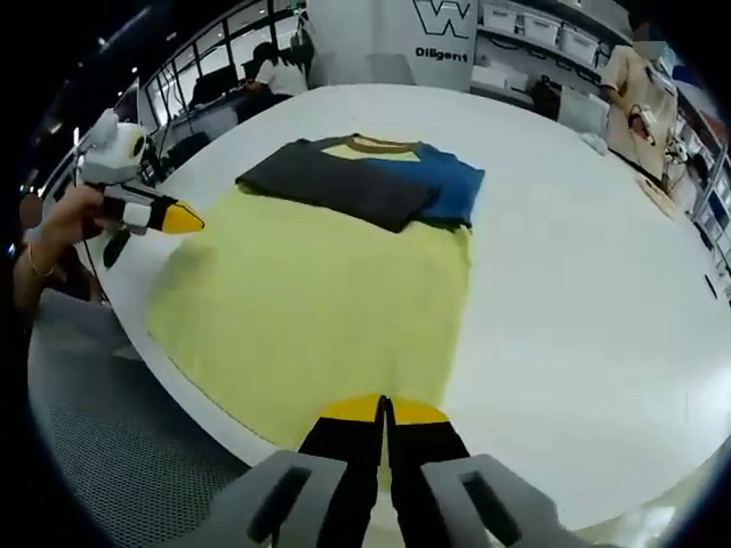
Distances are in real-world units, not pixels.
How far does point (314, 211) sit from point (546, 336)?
268 millimetres

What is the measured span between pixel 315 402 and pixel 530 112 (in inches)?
44.20

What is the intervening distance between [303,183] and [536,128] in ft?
2.294

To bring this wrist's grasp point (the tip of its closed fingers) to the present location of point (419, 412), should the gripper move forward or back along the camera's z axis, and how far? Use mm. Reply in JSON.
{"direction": "back", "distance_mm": 38}

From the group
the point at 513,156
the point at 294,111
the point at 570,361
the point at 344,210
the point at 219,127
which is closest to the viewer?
the point at 570,361

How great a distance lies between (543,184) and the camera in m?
0.299

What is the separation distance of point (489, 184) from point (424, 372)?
0.880 ft

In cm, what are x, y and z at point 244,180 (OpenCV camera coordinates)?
(-20.1, -15.8, 29.5)

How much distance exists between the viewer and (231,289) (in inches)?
8.12

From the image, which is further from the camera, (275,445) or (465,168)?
(465,168)

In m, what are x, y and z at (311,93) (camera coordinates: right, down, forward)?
(-0.294, -0.838, 0.762)

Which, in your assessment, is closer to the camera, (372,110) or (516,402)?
(516,402)

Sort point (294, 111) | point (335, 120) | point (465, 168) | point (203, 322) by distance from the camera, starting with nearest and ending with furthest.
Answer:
point (203, 322) < point (465, 168) < point (335, 120) < point (294, 111)

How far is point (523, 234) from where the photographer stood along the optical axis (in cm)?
23.4

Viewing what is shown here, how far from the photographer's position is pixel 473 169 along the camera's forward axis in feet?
0.991

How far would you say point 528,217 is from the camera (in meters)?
0.250

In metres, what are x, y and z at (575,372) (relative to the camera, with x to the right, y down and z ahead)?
(0.168, 0.074, 0.147)

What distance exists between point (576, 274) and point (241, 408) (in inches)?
13.59

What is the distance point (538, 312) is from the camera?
181mm

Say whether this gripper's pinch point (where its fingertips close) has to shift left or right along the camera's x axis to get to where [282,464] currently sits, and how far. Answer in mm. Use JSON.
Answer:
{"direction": "left", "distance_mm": 40}

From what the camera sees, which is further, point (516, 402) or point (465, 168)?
point (465, 168)

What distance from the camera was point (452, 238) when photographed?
0.228m

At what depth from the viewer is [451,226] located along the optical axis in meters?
0.234

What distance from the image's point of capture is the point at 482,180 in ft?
0.941

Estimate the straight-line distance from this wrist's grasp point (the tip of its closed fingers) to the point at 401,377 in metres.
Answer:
0.033

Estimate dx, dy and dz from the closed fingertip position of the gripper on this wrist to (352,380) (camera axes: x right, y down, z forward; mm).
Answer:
(-30, 11, 32)

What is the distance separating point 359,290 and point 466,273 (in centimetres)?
9.6
